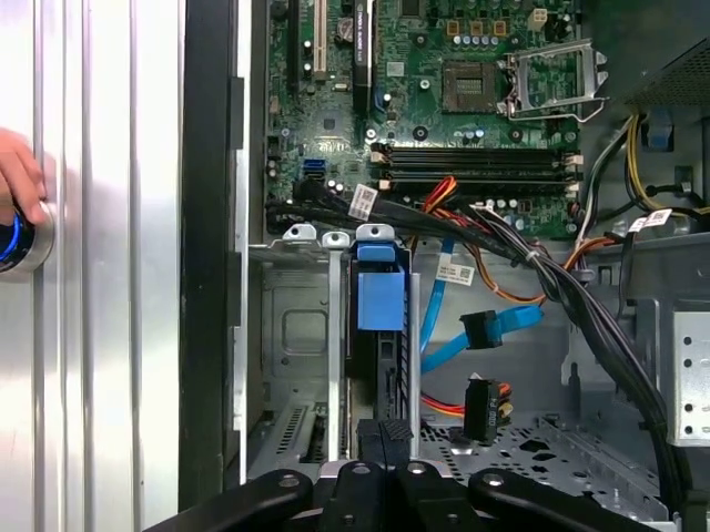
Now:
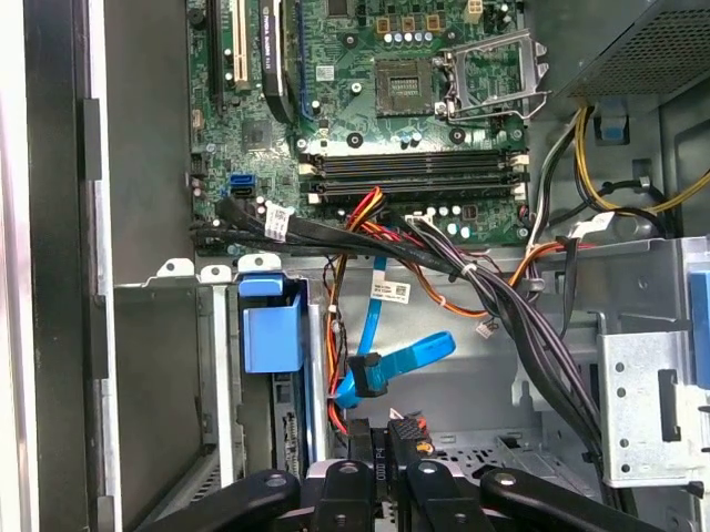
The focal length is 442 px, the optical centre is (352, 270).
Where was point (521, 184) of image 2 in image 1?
[576, 182]
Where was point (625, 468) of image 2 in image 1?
[688, 429]
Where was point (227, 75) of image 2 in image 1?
[306, 66]
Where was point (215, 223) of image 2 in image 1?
[290, 202]
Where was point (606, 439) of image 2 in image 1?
[670, 405]
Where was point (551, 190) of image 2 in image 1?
[600, 189]
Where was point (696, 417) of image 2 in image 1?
out of view
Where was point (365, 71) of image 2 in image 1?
[433, 69]
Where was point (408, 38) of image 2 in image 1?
[476, 41]
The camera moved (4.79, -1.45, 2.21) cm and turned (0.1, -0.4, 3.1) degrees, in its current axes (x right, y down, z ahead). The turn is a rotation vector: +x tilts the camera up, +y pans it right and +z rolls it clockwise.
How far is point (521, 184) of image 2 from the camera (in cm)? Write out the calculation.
Match in image 1: (576, 182)
Lens distortion: small
With the camera's turn undone = (576, 182) rotated by (-0.1, 0.4, -3.1) degrees = (575, 170)
Parallax in x = 575 - 521 = 54 px
Pixels from centre = 575 - 352 = 223 px
Depth = (focal length · move right - pixels from centre · move ahead) / parallax = (442 · 4.79 - 223 · 2.21) / 54 = (2117.18 - 492.83) / 54 = 1624.35 / 54 = 30.1 cm
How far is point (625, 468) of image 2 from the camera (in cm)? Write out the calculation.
Match in image 1: (688, 429)
Lens distortion: small
With the camera's turn undone = (688, 429) rotated by (-0.1, 0.4, -3.1) degrees = (701, 412)
Parallax in x = 701 - 625 = 76 px
Pixels from centre = 701 - 352 = 349 px
Depth = (focal length · move right - pixels from centre · move ahead) / parallax = (442 · 4.79 - 349 · 2.21) / 76 = (2117.18 - 771.29) / 76 = 1345.89 / 76 = 17.7 cm
